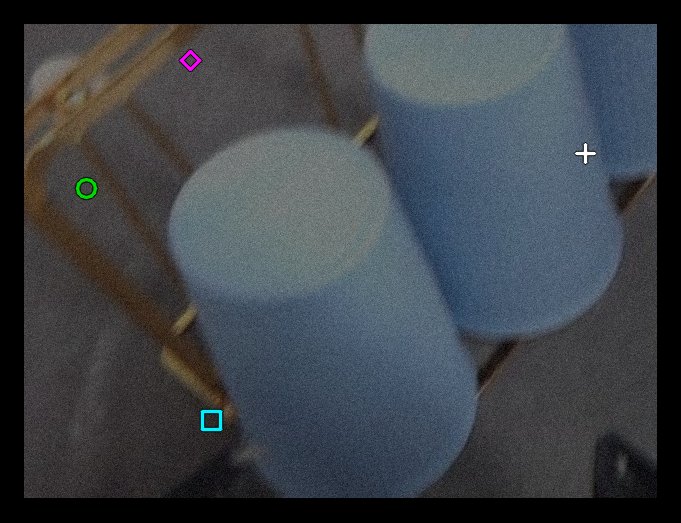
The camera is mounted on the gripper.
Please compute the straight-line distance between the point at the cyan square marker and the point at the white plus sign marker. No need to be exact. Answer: Straight line: 193 millimeters.
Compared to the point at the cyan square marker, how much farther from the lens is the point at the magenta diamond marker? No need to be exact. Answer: The point at the magenta diamond marker is farther by 115 millimeters.
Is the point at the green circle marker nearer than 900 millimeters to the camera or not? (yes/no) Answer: yes
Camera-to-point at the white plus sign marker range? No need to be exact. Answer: Maybe 253 millimeters.
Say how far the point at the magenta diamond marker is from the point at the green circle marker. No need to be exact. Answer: Just about 92 millimeters.
